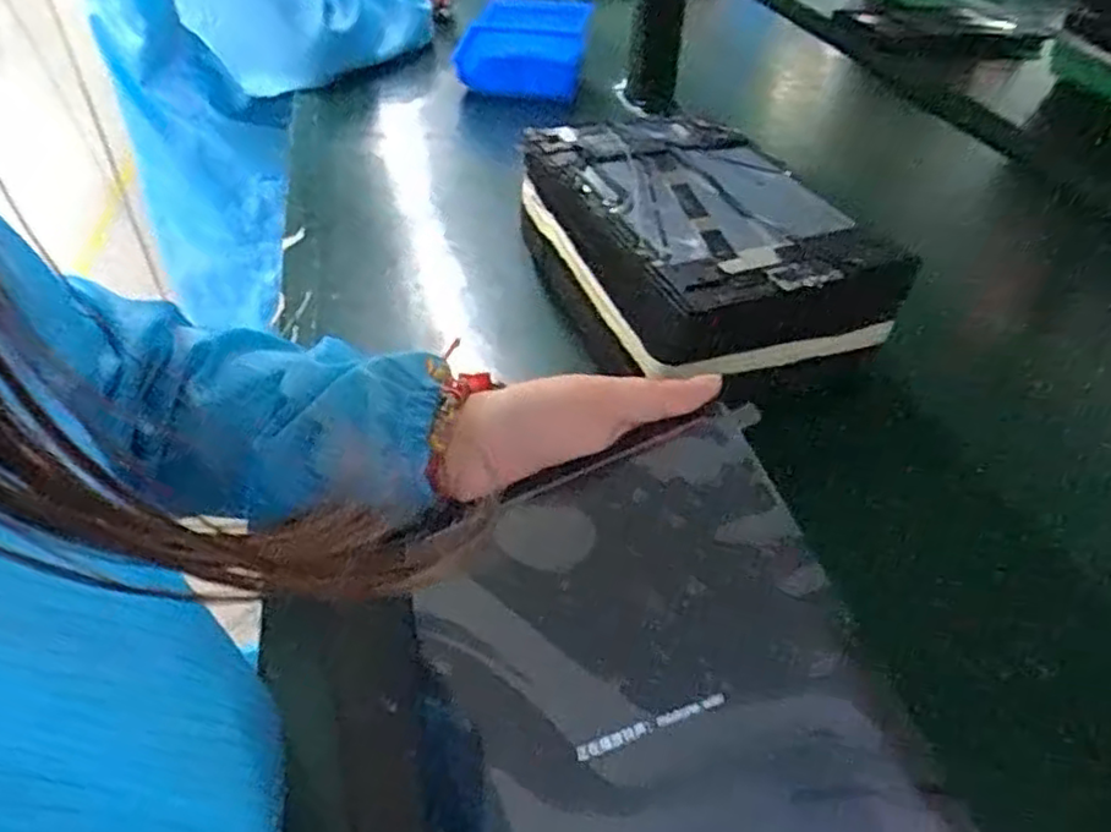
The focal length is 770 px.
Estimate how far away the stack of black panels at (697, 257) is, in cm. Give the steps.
Opposite edges: (522, 185), (917, 275)
Actual size ≈ 26.3 cm
Size in pixels = √((917 - 522)² + (275 - 185)²) = 405 px
Distance from the camera = focal length · actual size / size in pixels = 770 · 26.3 / 405 = 50.0 cm
